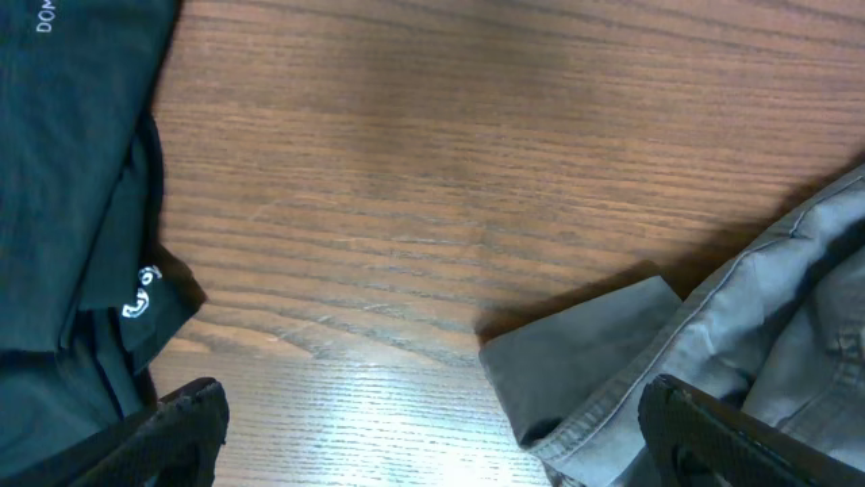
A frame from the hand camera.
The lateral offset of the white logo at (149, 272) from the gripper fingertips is 15.4 centimeters left.
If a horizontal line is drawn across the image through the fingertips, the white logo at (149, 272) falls above it.
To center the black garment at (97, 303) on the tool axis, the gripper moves 17.7 centimeters left and 5.7 centimeters down.
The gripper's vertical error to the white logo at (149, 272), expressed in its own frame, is 4.5 centimeters down.
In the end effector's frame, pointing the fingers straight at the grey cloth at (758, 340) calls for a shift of 17.9 centimeters right and 8.1 centimeters down.
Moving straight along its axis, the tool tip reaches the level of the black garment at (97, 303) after 12.0 centimeters.
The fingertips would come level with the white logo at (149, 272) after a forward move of 13.3 centimeters.
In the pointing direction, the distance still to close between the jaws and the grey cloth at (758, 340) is 12.2 centimeters.
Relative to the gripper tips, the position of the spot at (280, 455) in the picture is lower.
